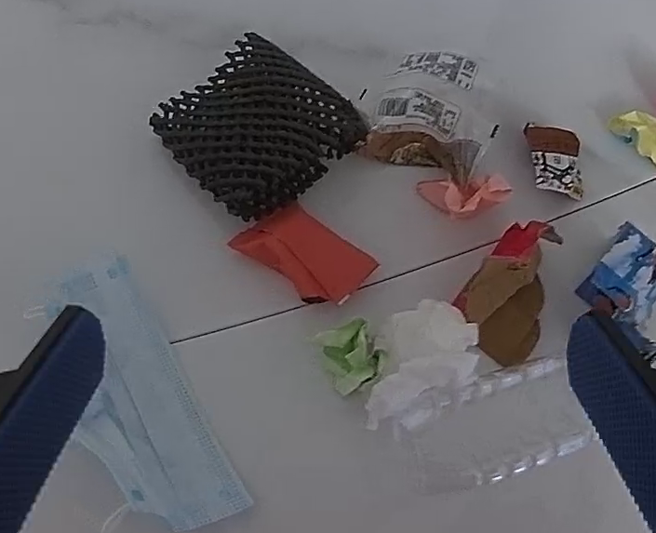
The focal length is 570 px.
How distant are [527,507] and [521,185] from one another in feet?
0.727

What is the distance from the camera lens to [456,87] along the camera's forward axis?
36.4 centimetres

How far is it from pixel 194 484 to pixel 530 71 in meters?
0.397

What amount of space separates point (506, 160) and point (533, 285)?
10.0 centimetres

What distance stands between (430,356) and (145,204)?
0.214 meters

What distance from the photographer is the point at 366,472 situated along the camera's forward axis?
31.7cm

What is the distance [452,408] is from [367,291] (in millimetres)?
90

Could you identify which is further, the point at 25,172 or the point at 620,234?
the point at 25,172

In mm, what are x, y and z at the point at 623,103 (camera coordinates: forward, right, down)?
(427, 253, -130)

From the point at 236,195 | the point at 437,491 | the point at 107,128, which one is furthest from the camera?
the point at 107,128

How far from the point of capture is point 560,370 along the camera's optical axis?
0.341m

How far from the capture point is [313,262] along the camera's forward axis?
0.344m

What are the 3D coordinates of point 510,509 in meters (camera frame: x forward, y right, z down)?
(0.309, 0.106, 0.149)

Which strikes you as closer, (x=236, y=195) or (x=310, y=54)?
(x=236, y=195)

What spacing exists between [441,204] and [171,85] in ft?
0.729

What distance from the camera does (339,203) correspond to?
380 millimetres

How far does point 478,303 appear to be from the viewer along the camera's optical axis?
330 mm

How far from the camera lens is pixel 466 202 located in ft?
1.212

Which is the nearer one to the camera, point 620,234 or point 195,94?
point 620,234

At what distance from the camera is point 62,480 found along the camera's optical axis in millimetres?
303

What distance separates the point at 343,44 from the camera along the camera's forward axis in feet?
1.428

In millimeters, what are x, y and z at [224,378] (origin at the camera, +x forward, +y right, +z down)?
(334, -61, 68)

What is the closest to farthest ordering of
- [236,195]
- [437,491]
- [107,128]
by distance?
[437,491] → [236,195] → [107,128]
